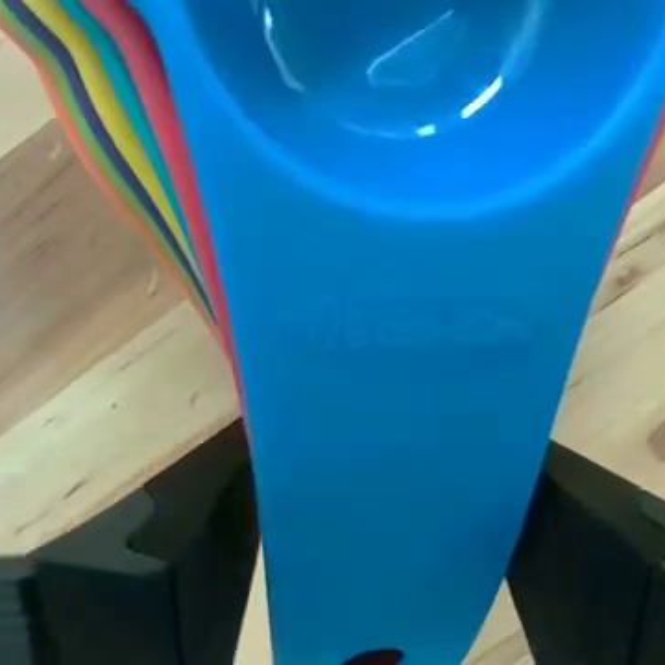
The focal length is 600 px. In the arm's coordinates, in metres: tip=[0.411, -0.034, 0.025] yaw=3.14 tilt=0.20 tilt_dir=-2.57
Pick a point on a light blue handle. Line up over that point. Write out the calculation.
Light blue handle: pixel (414, 242)
Where the gripper would land: (380, 441)
Gap right in the picture ≈ -0.009 m (measured parallel to the ground, though from here the point appears right of the landing spot)
Gap up in the picture ≈ 0.040 m
Picture right, in the arm's axes = (cos(yaw), sin(yaw)) = (cos(3.14), sin(3.14)) = (-1.000, 0.002)
Picture up, in the arm's axes = (-sin(yaw), cos(yaw)) = (-0.002, -1.000)
Move = gap right × picture right + gap up × picture up = -0.009 × (-1.000, 0.002) + 0.040 × (-0.002, -1.000) = (0.009, -0.040) m
New position = tip + move = (0.411, -0.034) + (0.009, -0.040) = (0.420, -0.074) m
Distance to move = √(0.009² + (-0.040)²) = 0.041 m
Already lined up (within 0.02 m)? 0.041 ≥ 0.02, so no
